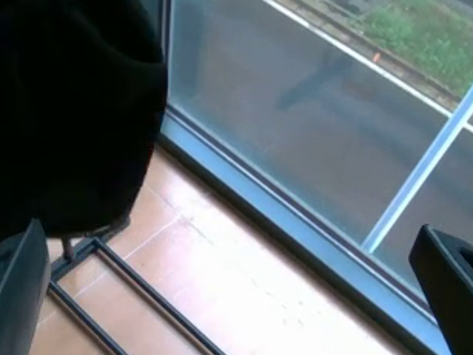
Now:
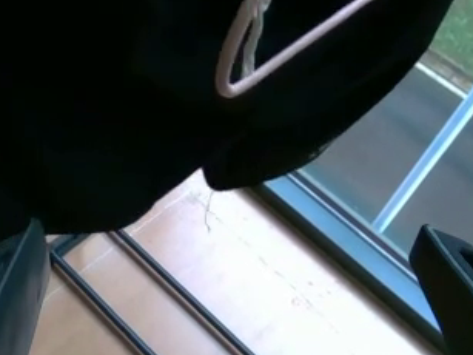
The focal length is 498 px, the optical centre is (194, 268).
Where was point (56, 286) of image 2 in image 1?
[51, 310]
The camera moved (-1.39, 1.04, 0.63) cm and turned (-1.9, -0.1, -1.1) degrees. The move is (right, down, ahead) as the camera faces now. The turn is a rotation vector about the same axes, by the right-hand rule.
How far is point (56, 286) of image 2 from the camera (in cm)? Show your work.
In image 1: (51, 310)
Lens distortion: small
With the camera's turn undone = (51, 310) rotated by (1.9, 0.1, 1.1) degrees = (52, 291)
Shift in y = 291 - 286 = 5 px, too small to triangulate
Depth: about 125.2 cm
